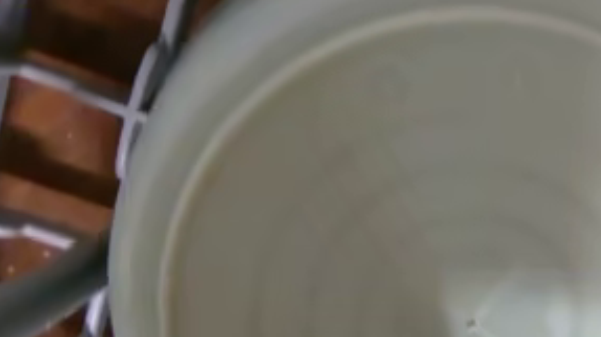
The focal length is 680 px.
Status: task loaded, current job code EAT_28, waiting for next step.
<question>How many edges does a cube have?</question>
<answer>A cube has 12 edges.</answer>
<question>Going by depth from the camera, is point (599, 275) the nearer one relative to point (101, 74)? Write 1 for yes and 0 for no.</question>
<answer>1</answer>
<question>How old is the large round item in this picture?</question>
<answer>I can't tell its age from a photo.</answer>
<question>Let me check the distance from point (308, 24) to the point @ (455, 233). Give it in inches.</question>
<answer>1.4 inches</answer>
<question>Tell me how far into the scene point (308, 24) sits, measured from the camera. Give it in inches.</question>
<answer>3.8 inches</answer>
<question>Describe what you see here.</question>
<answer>A blurry close-up shows a large, pale greyish round dish beside a metal wire rack, with a reddish-brown surface underneath.</answer>
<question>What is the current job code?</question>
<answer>The current job code is EAT_28.</answer>
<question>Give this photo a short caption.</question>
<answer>Pale round dish on a rack</answer>
